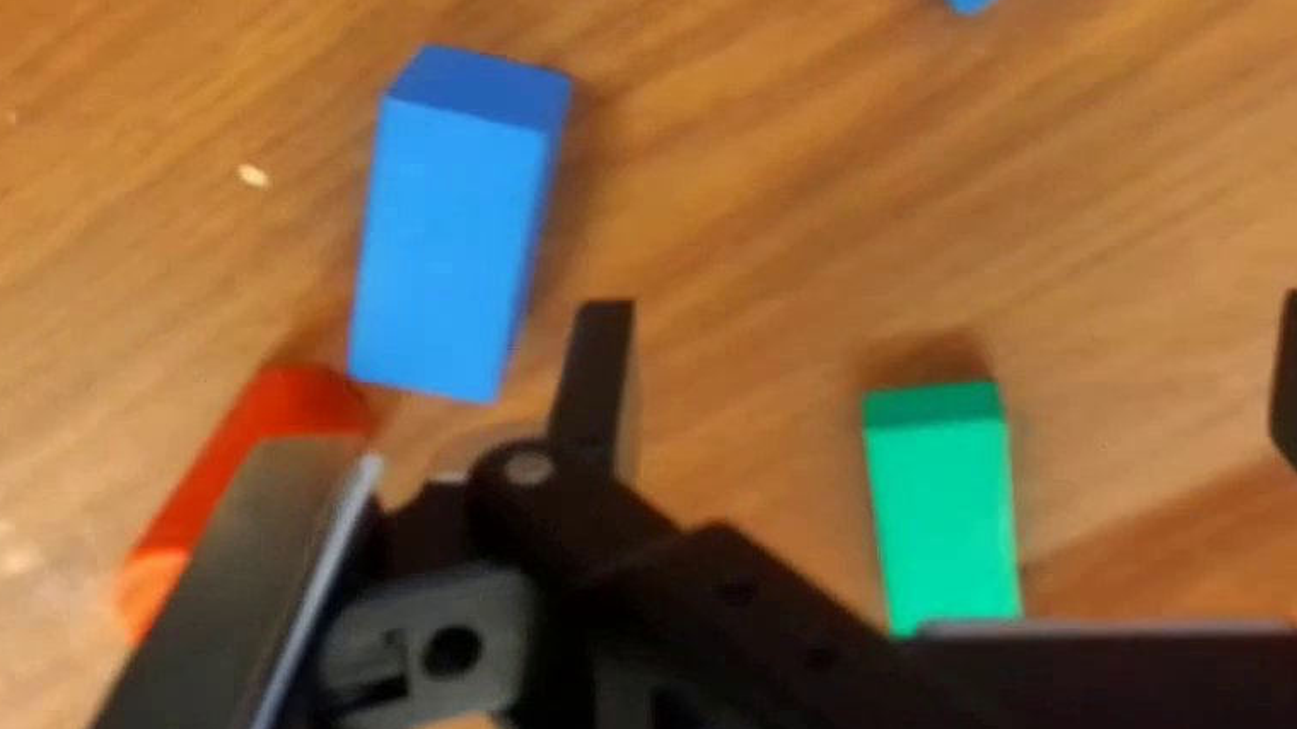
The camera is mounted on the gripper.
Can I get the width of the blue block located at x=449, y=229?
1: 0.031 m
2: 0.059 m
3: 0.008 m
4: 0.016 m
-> 1
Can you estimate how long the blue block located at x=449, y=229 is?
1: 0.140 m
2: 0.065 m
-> 2
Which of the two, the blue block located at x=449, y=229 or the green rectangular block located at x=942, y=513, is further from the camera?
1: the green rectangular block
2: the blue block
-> 1
